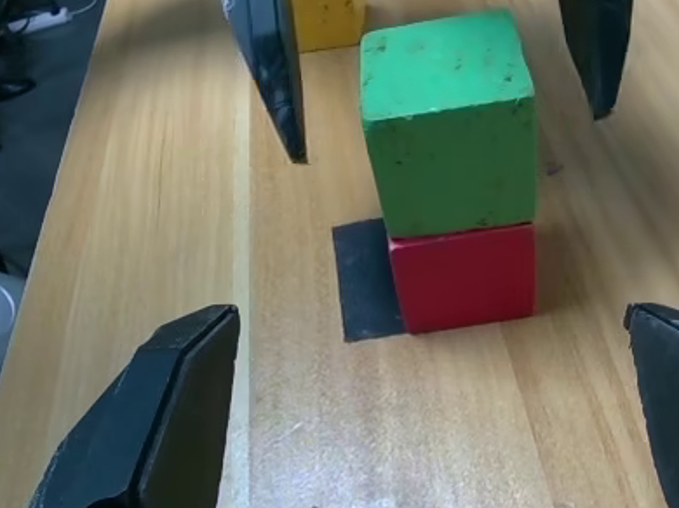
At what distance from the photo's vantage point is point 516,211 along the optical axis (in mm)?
164

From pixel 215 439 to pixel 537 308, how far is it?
12.0 cm

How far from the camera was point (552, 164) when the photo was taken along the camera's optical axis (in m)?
0.239

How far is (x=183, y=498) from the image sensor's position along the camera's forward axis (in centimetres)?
8.8

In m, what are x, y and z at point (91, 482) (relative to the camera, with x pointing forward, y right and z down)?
(0.076, -0.028, 0.026)

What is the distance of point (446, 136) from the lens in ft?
0.492

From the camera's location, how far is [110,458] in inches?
3.13

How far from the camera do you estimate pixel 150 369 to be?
0.309ft

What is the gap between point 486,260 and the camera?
6.95 inches

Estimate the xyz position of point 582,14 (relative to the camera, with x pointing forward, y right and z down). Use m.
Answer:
(0.176, 0.062, -0.061)

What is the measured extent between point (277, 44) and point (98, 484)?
0.419 feet

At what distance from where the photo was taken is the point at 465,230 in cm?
17.1

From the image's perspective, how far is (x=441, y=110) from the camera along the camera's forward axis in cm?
14.6

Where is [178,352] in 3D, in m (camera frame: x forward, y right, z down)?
(0.097, -0.023, 0.014)
